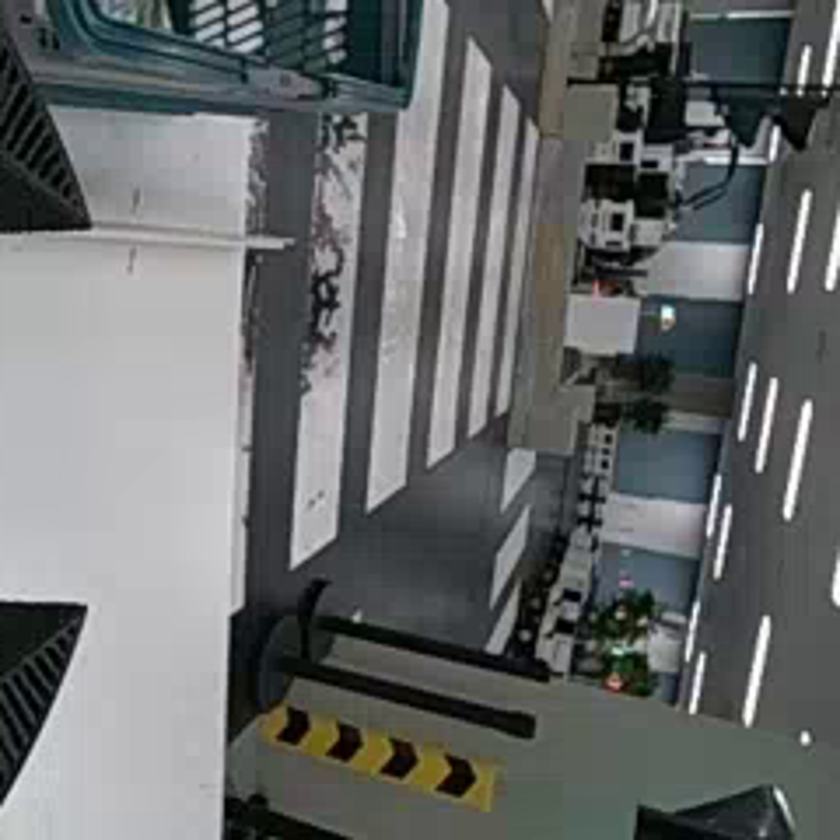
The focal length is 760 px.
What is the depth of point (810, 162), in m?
9.33
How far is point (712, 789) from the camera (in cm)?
240.9
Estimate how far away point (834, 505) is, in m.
6.22
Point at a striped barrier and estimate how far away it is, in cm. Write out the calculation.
Pixel: (411, 764)
Edges: (263, 718), (493, 790)
Size in pixels = sqrt((493 - 263)^2 + (790 - 718)^2) = 241 px
Real size ≈ 79.3 cm
Distance from the camera = focal length * real size / size in pixels = 760 * 79.3 / 241 = 250.1 cm
